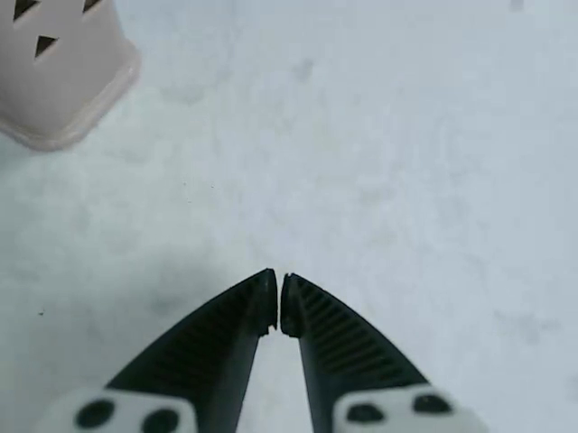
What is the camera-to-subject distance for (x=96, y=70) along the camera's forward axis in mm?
179

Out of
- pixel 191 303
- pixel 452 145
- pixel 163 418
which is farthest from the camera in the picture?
pixel 452 145

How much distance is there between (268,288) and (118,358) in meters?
0.070

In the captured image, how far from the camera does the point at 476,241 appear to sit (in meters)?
0.189

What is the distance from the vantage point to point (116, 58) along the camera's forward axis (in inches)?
7.36

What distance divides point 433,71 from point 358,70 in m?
0.043

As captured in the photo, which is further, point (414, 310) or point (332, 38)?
point (332, 38)

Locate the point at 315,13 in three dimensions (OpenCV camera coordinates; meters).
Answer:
(0.010, -0.118, 0.238)

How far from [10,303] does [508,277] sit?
205 mm

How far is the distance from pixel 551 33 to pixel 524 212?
0.135 m

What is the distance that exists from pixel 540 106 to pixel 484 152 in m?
0.053

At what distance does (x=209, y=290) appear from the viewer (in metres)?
0.165

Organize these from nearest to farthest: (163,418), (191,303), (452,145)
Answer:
(163,418)
(191,303)
(452,145)

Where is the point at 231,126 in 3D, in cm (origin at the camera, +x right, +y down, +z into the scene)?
(-3.2, -4.4, 19.8)

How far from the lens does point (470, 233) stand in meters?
0.191

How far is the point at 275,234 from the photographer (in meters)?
0.178

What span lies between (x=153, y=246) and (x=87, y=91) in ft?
0.250

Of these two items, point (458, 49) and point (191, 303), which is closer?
point (191, 303)

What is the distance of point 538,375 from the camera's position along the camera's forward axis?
0.549ft

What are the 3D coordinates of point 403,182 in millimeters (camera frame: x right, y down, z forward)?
(51, -17, 197)

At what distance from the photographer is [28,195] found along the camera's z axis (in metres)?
0.172

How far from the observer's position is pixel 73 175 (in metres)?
0.177

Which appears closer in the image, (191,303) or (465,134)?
(191,303)
